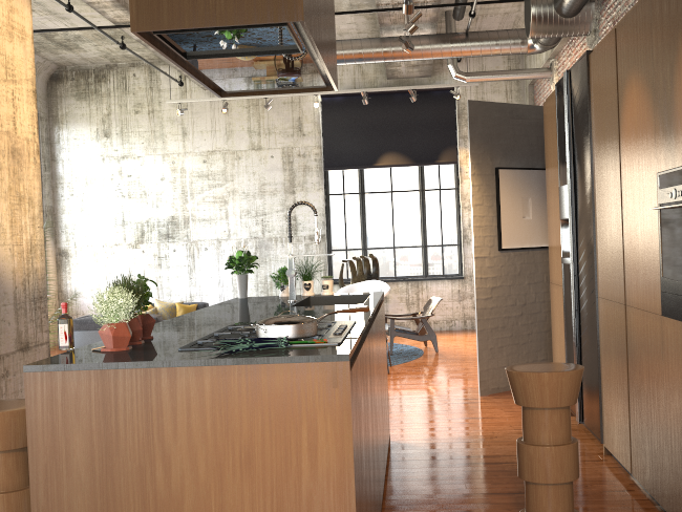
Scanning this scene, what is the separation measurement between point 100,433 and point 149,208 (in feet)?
47.1

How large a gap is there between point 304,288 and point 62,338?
3722 millimetres

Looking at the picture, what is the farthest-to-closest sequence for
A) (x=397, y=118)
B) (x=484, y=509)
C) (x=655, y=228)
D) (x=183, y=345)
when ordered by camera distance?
(x=397, y=118), (x=484, y=509), (x=655, y=228), (x=183, y=345)

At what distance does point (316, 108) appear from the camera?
56.6ft

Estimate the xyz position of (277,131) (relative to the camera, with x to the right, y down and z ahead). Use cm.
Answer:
(-118, -231, 1732)

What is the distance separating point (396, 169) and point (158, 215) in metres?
4.54

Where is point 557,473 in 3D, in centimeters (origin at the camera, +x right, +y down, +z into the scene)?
(112, 112, 478)

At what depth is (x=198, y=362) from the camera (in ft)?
11.4

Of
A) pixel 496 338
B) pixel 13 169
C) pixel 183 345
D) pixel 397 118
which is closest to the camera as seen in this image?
pixel 183 345

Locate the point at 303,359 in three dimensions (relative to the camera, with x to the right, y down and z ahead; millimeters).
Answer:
(-138, 384, 3449)

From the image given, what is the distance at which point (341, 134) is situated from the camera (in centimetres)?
1723

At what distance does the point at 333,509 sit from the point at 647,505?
2.95 m

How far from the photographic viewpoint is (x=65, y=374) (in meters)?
3.52

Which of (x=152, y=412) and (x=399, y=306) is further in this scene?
(x=399, y=306)

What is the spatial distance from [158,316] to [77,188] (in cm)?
603

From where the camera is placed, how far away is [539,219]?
1038 centimetres

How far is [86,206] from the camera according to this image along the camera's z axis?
694 inches

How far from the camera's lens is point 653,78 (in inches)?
204

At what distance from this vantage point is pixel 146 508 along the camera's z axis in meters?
3.50

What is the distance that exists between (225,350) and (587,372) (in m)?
4.59

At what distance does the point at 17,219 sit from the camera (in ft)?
23.8

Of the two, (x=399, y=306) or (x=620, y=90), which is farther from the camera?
(x=399, y=306)

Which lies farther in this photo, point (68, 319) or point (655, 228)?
point (655, 228)
